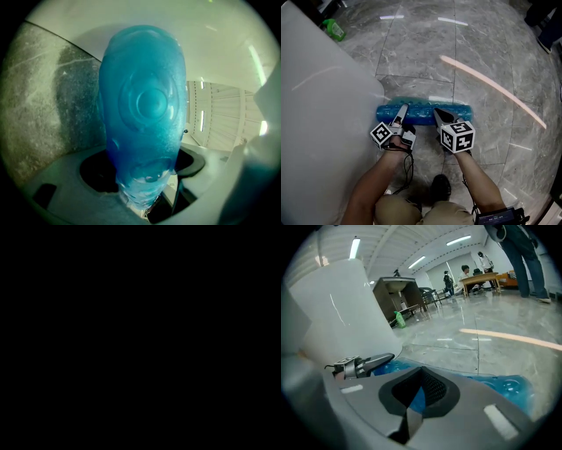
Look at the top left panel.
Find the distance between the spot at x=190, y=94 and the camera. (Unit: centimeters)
approx. 429.7 cm
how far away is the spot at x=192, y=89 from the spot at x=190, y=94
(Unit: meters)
approx. 0.357 m
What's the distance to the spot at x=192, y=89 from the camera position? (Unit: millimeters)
approx. 4140 mm
